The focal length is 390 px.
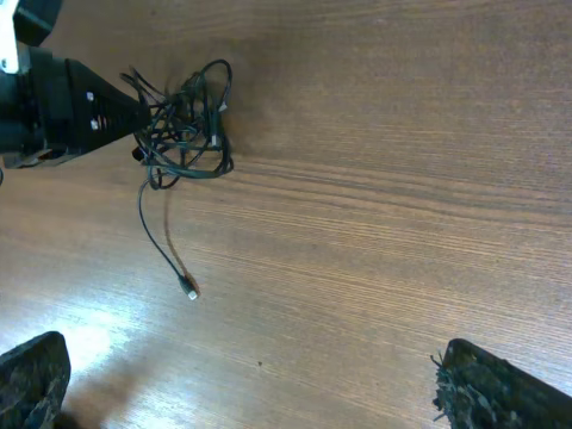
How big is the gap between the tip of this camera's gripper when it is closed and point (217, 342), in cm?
33.0

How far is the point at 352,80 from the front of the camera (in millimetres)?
366

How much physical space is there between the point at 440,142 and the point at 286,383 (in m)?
0.262

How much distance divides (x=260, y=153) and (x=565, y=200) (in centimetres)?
25.9

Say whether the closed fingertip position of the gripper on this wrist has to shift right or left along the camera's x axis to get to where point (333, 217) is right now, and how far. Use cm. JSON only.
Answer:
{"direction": "right", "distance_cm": 5.0}

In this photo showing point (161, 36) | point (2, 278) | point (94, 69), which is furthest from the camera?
point (2, 278)

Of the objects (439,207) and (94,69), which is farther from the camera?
(94,69)

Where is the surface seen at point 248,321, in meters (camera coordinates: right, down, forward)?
(-0.039, 0.108, 0.391)

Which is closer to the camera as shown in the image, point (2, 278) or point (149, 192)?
point (149, 192)

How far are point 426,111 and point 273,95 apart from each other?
14.6cm

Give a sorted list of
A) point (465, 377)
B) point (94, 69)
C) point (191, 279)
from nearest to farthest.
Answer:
1. point (465, 377)
2. point (191, 279)
3. point (94, 69)

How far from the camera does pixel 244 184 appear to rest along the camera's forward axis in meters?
0.399

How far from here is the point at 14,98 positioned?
0.773ft

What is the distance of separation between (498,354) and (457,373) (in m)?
0.267

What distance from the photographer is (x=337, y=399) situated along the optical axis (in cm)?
35.6

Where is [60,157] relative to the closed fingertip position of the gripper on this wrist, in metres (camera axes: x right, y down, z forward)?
(-0.153, -0.075, 0.167)

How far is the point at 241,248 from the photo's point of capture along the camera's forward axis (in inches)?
15.66

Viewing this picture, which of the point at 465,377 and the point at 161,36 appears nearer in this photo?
the point at 465,377

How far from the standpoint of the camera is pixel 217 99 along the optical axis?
416mm

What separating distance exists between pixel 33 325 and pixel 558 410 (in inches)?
23.56

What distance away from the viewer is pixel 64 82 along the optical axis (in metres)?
0.251

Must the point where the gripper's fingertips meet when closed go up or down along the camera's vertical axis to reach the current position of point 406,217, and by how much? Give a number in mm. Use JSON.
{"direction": "up", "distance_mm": 32}

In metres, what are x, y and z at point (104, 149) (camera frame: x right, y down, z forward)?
(-0.230, -0.082, 0.472)

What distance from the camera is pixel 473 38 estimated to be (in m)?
0.332

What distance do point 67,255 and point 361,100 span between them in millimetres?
409

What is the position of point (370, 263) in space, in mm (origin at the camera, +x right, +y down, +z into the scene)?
(74, 44, 352)

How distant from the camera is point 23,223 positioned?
52.1 cm
